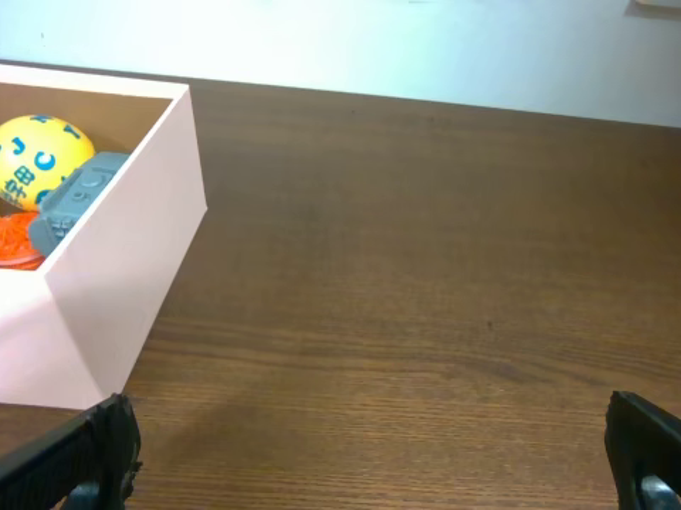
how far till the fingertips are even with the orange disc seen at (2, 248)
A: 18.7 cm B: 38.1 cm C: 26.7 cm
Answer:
A
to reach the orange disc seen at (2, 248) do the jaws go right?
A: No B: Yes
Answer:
A
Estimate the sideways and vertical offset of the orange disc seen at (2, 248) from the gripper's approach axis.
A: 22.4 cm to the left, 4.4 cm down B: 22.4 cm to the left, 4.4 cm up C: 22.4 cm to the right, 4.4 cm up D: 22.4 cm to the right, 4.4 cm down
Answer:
A
